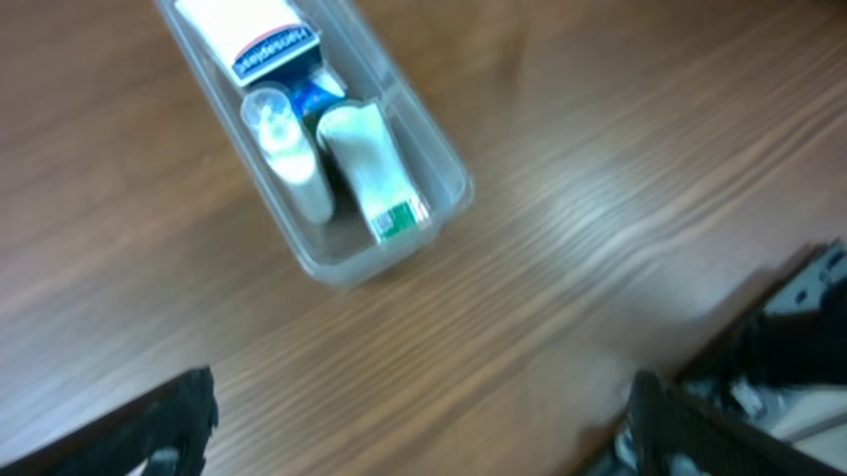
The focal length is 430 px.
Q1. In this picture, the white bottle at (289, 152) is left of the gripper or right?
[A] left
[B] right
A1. A

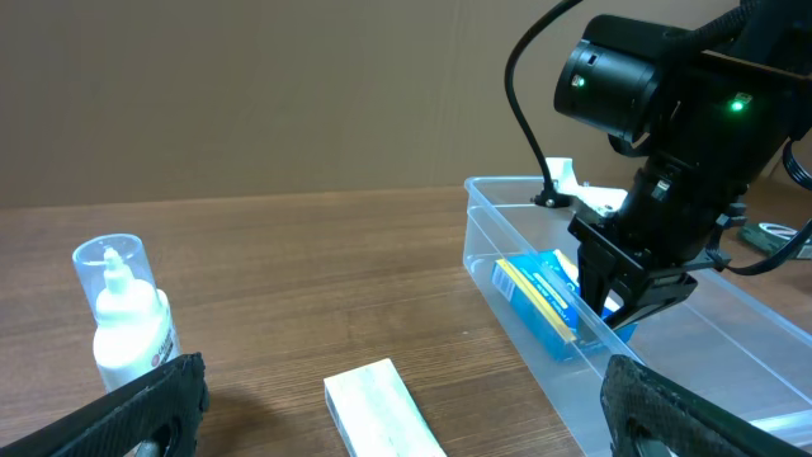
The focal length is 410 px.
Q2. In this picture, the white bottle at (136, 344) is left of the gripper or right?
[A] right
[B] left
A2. B

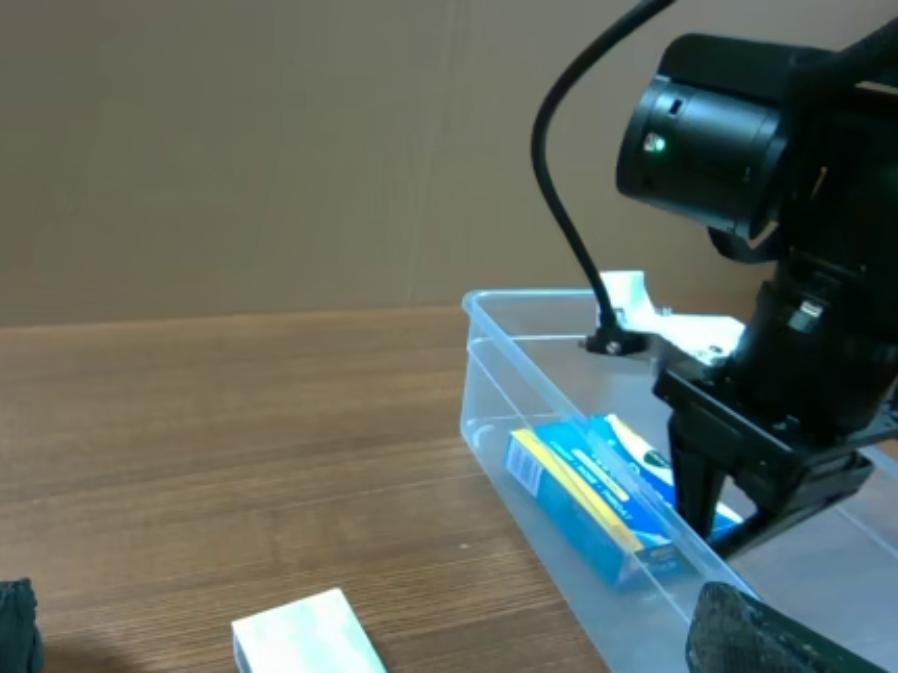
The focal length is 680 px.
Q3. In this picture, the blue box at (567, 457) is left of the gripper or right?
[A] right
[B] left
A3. A

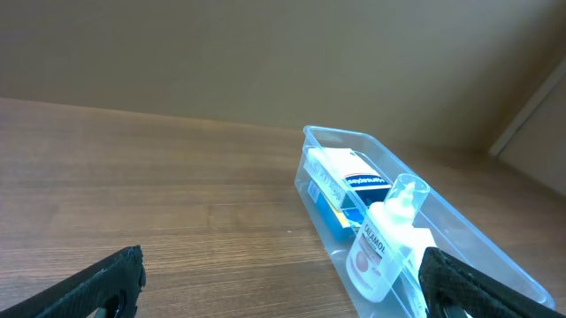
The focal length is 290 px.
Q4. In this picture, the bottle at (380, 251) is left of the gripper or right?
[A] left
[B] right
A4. B

